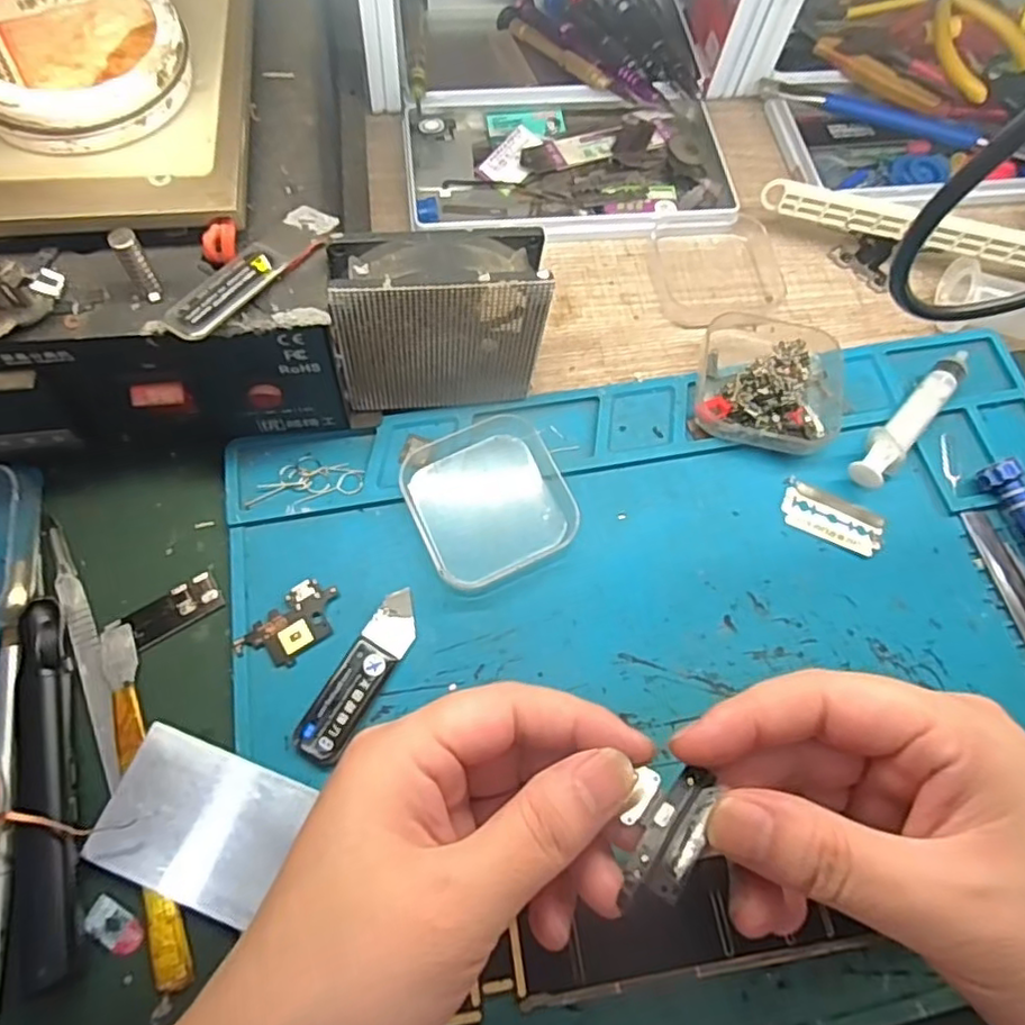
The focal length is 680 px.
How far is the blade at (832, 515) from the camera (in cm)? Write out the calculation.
Opposite edges: (782, 499), (882, 543)
Actual span across the line of sight ≈ 4.8 cm
Apparent span = sqrt((882 - 782)^2 + (543 - 499)^2) = 109 px
Depth = focal length * actual span / apparent span = 680 * 4.8 / 109 = 29.9 cm
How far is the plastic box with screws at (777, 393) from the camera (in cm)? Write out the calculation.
Opposite edges: (696, 384), (843, 384)
Actual span across the line of sight ≈ 6.8 cm
Apparent span = 843 - 696 = 147 px
Depth = focal length * actual span / apparent span = 680 * 6.8 / 147 = 31.5 cm
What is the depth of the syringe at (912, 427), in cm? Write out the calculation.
Opposite edges: (961, 352), (859, 487)
Actual span across the line of sight ≈ 7.7 cm
Apparent span = sqrt((961 - 859)^2 + (487 - 352)^2) = 169 px
Depth = focal length * actual span / apparent span = 680 * 7.7 / 169 = 31.0 cm
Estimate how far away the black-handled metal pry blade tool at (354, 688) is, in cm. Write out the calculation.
Opposite edges: (412, 597), (306, 759)
Actual span across the line of sight ≈ 7.3 cm
Apparent span = sqrt((412 - 306)^2 + (759 - 597)^2) = 194 px
Depth = focal length * actual span / apparent span = 680 * 7.3 / 194 = 25.6 cm
